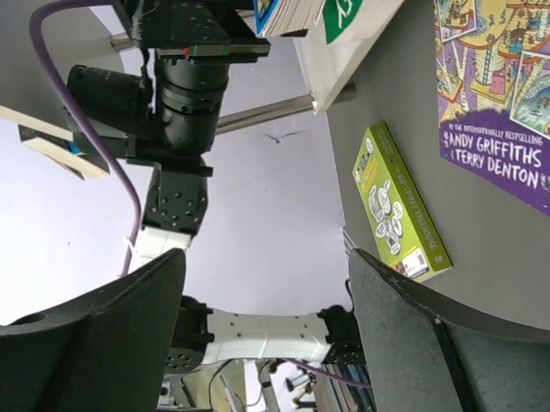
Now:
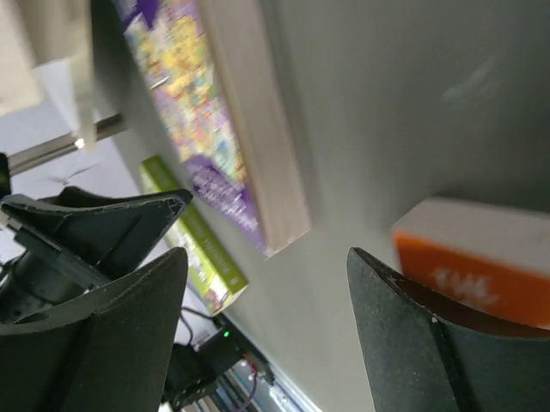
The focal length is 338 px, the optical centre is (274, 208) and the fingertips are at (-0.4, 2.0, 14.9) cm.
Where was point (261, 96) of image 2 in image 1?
out of view
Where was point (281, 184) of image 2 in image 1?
out of view
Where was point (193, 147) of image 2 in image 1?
[474, 102]
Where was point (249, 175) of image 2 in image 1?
out of view
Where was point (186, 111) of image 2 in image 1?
[490, 62]
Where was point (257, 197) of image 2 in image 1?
out of view
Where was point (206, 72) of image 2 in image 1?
out of view
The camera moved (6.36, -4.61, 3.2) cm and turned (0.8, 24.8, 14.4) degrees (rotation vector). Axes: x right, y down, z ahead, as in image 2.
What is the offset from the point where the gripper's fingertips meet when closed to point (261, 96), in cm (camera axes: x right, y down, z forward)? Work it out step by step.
In image 1: out of view, so can't triangulate
Estimated depth ~ 15.9 cm
Right of the camera = (x - centre x) * depth / focal length = (261 - 274) * 15.9 / 338 = -0.6 cm
Down from the camera = (y - centre y) * depth / focal length = (96 - 208) * 15.9 / 338 = -5.3 cm
Offset = (right, down, depth) - fingertips = (-0.6, -5.3, 15.9) - (-0.4, 2.0, 14.9) = (-0.2, -7.3, 1.0) cm
Would closing now pinch that exact spot? no
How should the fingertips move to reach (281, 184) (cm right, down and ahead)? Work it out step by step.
In image 1: out of view, so can't triangulate
Estimated depth ~ 18.0 cm
Right of the camera = (x - centre x) * depth / focal length = (281 - 274) * 18.0 / 338 = 0.4 cm
Down from the camera = (y - centre y) * depth / focal length = (184 - 208) * 18.0 / 338 = -1.3 cm
Offset = (right, down, depth) - fingertips = (0.4, -1.3, 18.0) - (-0.4, 2.0, 14.9) = (0.8, -3.3, 3.1) cm
Would closing now pinch that exact spot? no
